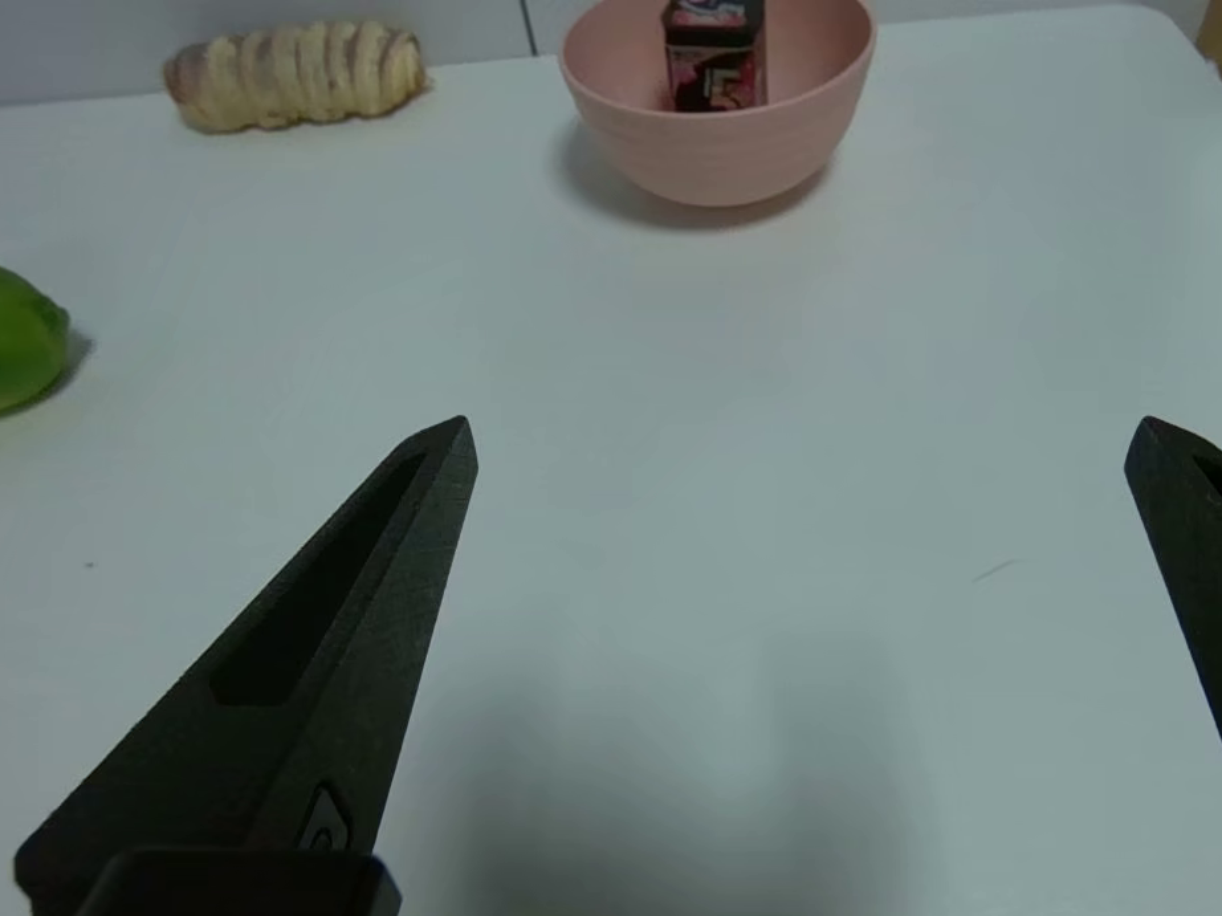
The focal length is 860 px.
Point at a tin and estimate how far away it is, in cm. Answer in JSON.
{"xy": [713, 53], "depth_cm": 38.7}
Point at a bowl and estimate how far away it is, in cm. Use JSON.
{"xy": [717, 147], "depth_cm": 36.2}
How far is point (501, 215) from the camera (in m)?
0.451
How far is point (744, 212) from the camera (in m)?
0.436
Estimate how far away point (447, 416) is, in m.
0.363
